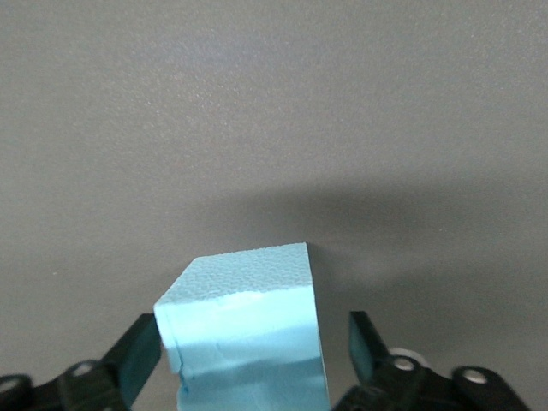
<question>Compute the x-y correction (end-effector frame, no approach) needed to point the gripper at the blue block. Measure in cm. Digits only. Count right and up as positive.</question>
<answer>(-0.3, 2.9)</answer>
